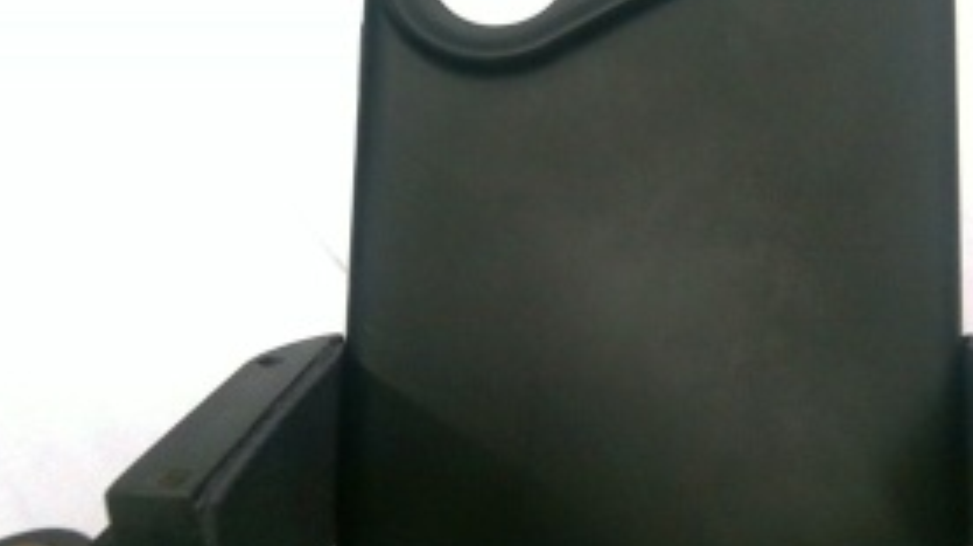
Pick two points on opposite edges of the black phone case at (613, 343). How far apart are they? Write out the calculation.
Actual size ≈ 6.6 cm
Edges: (348, 343), (957, 343)
Apparent size = 957 − 348 = 609 px
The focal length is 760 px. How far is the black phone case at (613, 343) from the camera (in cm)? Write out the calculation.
Distance from the camera = focal length × actual size ÷ apparent size = 760 × 6.6 ÷ 609 = 8.2 cm
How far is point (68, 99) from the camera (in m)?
0.214
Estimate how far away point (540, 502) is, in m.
0.080
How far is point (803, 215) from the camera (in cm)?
8.4
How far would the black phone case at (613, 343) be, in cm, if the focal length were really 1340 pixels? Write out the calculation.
Distance from the camera = focal length × actual size ÷ apparent size = 1340 × 6.6 ÷ 609 = 14.5 cm
